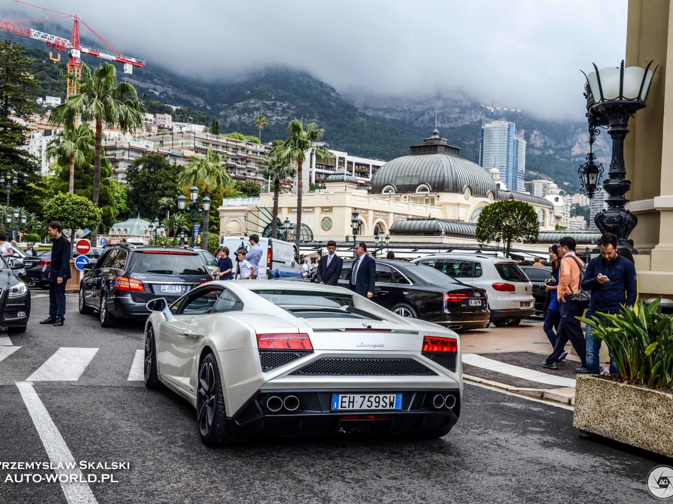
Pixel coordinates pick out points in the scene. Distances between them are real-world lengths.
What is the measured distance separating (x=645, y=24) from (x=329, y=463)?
10.9 meters

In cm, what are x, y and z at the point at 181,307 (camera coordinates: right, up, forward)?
(-150, -54, 678)

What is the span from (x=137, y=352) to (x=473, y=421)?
5.58 metres

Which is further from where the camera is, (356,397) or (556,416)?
(556,416)

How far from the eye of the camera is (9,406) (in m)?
6.19

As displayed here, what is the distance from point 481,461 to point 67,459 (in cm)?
285

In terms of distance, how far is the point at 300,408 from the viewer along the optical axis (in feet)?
15.3

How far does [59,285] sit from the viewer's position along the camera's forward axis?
1259 cm

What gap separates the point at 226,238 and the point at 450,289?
55.2ft

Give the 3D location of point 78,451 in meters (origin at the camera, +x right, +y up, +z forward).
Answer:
(-1.79, -1.38, 4.87)

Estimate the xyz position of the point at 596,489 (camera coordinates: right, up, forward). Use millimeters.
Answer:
(1669, -1526, 4425)

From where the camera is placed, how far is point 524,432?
600 cm

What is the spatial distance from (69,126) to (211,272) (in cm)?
3101

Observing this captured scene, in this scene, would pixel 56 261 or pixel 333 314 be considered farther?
pixel 56 261

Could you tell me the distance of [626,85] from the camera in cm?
1057

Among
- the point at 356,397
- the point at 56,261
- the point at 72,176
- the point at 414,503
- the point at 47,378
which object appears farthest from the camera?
the point at 72,176

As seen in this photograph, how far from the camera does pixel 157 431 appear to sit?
554 cm

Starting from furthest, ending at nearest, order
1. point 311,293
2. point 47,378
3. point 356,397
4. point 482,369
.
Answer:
1. point 482,369
2. point 47,378
3. point 311,293
4. point 356,397

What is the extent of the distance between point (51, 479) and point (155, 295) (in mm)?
8470

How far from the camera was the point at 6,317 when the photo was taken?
10.7 metres

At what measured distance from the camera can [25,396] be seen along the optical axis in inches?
262

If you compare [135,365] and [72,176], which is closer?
[135,365]

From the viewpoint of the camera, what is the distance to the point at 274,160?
2046 inches
